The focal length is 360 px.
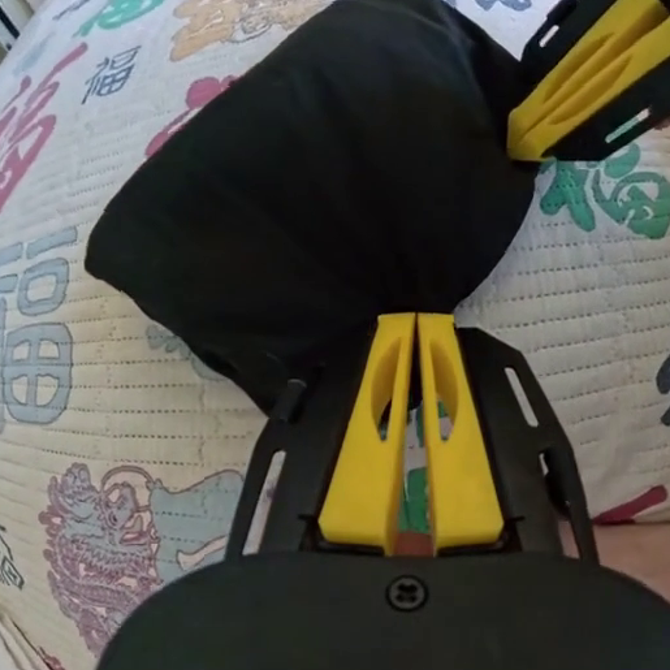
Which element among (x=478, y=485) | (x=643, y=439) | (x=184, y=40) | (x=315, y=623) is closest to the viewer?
(x=315, y=623)

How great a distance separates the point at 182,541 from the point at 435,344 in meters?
0.17

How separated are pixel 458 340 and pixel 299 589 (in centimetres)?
7.9

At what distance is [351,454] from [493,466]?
3.1 centimetres

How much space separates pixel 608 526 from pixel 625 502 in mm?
17

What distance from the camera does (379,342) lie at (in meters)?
0.11

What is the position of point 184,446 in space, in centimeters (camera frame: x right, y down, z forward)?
(-8.1, 5.8, 18.3)

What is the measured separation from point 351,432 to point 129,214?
5.86 inches

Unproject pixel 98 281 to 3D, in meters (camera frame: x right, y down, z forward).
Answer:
(-0.154, -0.030, 0.211)

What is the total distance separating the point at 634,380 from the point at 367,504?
175mm

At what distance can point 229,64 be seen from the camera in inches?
9.06

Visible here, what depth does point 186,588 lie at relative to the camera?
5.3 cm

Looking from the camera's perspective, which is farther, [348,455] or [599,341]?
[599,341]

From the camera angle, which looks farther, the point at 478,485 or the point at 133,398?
the point at 133,398

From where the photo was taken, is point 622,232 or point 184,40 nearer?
point 622,232

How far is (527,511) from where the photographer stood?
0.193 ft

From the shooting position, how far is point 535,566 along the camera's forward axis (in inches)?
1.80

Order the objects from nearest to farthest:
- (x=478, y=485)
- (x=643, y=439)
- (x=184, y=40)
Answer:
(x=478, y=485), (x=643, y=439), (x=184, y=40)

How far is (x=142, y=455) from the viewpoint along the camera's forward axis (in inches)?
7.32

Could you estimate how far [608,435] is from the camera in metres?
0.15

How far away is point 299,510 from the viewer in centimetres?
6.9

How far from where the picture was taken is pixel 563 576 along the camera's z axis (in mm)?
43

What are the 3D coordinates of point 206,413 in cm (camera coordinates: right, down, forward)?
(-6.8, 4.0, 18.5)
